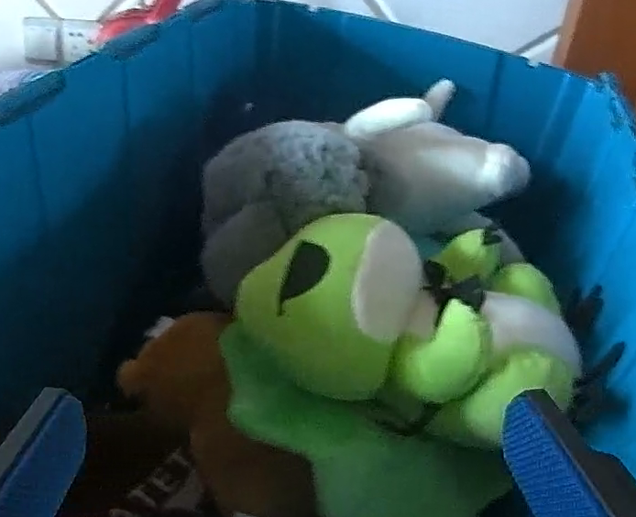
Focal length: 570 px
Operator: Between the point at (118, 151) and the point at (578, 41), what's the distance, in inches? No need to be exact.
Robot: 22 inches
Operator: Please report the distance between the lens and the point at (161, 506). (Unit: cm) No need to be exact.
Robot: 30 centimeters
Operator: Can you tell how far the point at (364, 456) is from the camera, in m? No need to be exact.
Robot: 0.28 meters
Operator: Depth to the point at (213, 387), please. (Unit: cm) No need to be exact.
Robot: 37 centimeters
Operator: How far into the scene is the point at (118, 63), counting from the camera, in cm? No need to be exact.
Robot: 36 centimeters
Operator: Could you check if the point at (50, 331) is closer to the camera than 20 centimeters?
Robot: no
